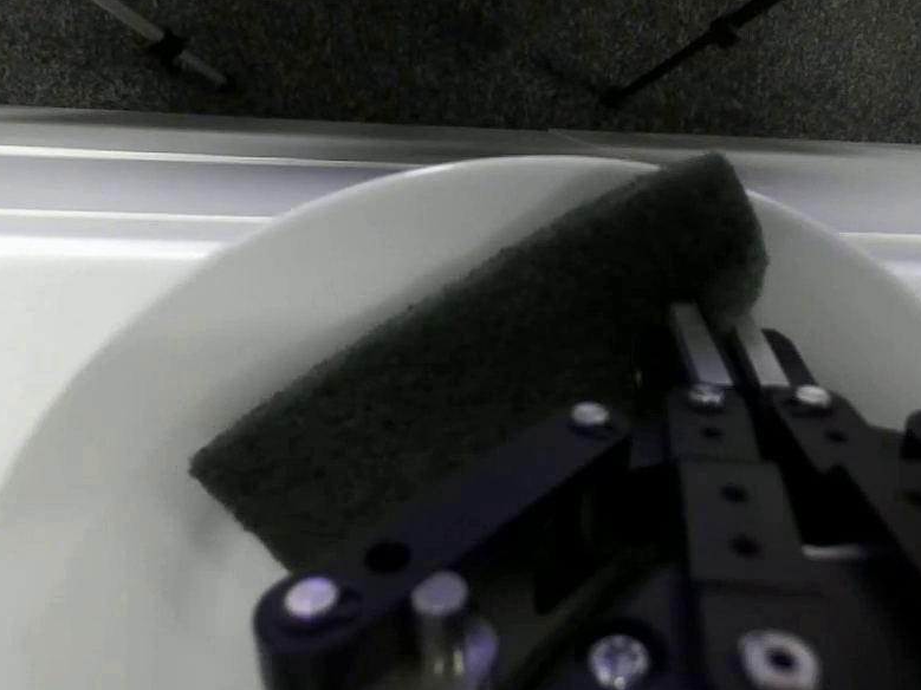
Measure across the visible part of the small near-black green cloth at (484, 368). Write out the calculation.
Actual span ≈ 12.3 cm
Edges: (233, 513), (754, 214)
Span in pixels = √((754 - 233)² + (513 - 214)²) = 601 px
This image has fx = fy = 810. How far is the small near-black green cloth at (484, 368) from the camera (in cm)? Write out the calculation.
Distance = focal length · actual span / span in pixels = 810 · 12.3 / 601 = 16.6 cm
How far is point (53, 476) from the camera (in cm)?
15.3
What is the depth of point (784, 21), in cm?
105.2
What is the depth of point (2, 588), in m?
0.152
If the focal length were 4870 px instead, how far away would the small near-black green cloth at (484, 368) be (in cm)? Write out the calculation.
Distance = focal length · actual span / span in pixels = 4870 · 12.3 / 601 = 99.7 cm
